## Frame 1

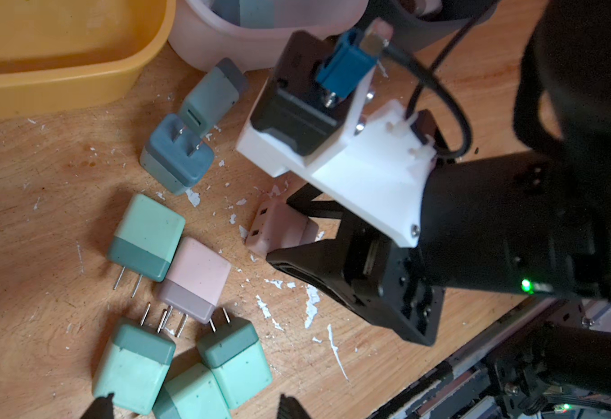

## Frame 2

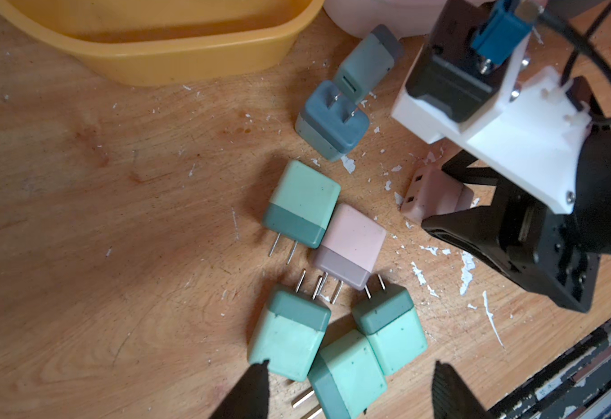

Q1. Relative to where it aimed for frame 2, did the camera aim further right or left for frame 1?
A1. right

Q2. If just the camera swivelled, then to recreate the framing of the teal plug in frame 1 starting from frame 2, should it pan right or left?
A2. right

